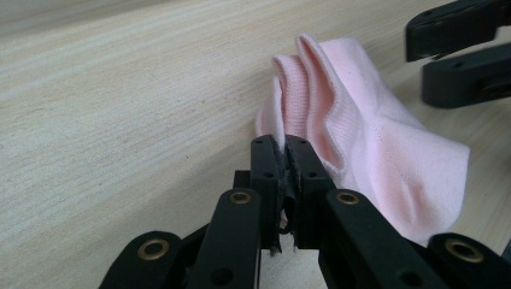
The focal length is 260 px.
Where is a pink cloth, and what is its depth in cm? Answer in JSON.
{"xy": [333, 105], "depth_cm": 10.4}
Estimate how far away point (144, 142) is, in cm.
11.1
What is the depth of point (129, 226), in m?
0.10
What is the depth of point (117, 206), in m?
0.10
